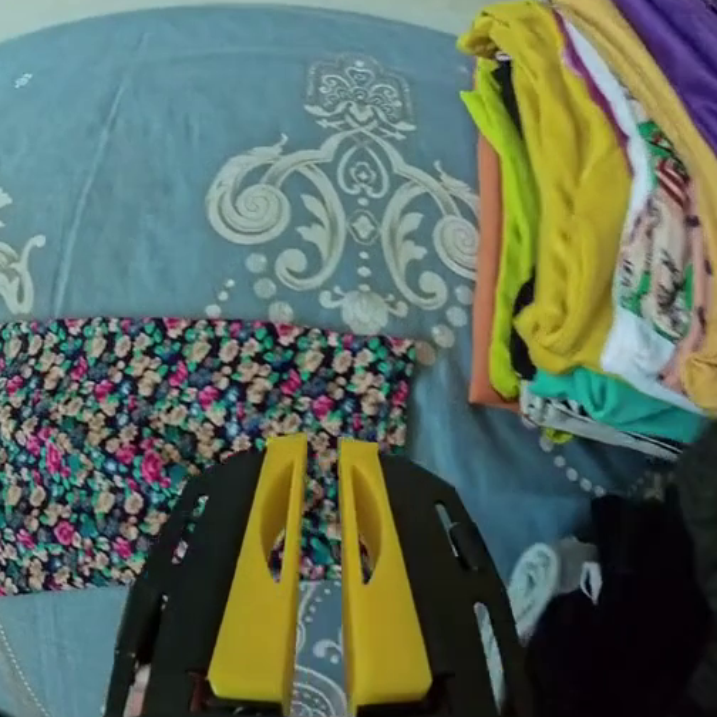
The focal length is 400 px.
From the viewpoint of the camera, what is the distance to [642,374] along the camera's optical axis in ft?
0.434

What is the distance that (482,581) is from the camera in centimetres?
7.1

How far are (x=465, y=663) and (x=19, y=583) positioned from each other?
279mm

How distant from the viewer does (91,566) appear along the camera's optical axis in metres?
0.184

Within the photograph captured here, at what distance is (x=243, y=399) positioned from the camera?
0.760 ft

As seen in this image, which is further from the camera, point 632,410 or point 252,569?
point 632,410

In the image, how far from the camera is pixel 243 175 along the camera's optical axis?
0.914 ft

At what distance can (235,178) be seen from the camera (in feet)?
0.909

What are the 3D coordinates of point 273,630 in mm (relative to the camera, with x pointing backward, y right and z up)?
(-56, -14, -46)

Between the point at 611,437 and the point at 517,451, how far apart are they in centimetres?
6.3

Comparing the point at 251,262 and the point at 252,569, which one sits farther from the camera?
the point at 251,262

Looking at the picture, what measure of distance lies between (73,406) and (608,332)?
287 mm

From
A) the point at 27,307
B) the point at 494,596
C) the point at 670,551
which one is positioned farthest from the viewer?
the point at 27,307

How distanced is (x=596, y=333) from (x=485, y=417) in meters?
0.119

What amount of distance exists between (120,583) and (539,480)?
0.932 feet

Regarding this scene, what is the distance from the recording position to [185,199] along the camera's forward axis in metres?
0.266

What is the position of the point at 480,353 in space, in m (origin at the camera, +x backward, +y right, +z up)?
(-0.250, 0.077, 0.005)

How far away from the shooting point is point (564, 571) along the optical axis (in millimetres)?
181

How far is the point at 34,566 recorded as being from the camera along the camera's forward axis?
0.176 m

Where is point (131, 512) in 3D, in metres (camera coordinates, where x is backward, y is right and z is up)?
(-0.199, -0.135, -0.086)

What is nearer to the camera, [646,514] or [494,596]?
[494,596]

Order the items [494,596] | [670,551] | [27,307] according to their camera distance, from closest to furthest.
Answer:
1. [494,596]
2. [670,551]
3. [27,307]

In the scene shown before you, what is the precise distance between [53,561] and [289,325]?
21.4cm
